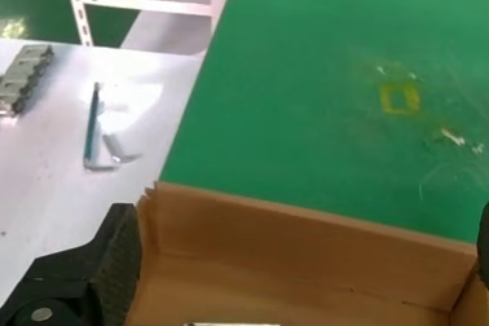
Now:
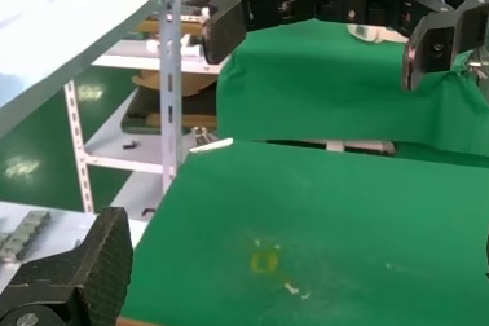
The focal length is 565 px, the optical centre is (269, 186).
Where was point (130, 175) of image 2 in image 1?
[138, 15]
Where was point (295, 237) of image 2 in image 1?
[436, 61]
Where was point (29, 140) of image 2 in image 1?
out of view
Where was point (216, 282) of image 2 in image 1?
[335, 130]
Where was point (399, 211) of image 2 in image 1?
out of view
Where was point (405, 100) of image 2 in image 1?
out of view
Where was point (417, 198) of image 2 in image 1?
out of view
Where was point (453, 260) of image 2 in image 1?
out of view
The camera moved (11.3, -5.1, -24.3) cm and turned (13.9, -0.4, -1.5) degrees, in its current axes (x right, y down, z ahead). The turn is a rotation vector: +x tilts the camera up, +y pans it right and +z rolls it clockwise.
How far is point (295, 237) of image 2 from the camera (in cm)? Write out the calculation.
Match in image 1: (436, 61)
Lens distortion: small
Without the rotation = (436, 61) rotated by (-13.9, 0.4, 1.5) degrees = (438, 204)
Parallax in x = 438 - 295 = 143 px
Pixels from centre = 438 - 269 = 169 px
Depth = (focal length × move right - pixels from centre × move ahead) / parallax = (565 × 11.3 - 169 × (-24.3)) / 143 = (6384.5 - (-4106.7)) / 143 = 10491.2 / 143 = 73.4 cm
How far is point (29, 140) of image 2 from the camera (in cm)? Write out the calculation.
Match in image 1: out of view, so can't triangulate
Depth ≈ 245.6 cm
